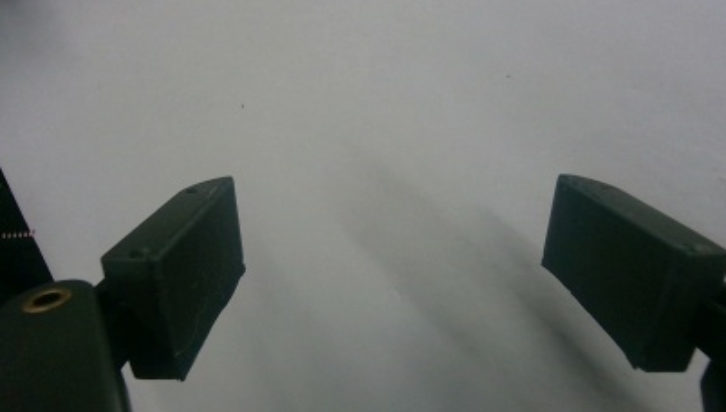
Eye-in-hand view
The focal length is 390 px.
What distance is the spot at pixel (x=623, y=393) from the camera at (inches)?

3.9 inches.

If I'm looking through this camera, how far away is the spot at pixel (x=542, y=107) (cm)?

13.2 centimetres.

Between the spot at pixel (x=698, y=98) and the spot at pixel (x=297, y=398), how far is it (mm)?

154 millimetres.

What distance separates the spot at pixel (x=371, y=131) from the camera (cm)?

15.0 centimetres.

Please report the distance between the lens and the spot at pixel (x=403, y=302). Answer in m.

0.123 metres.

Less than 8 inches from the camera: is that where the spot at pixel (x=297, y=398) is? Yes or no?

Yes.

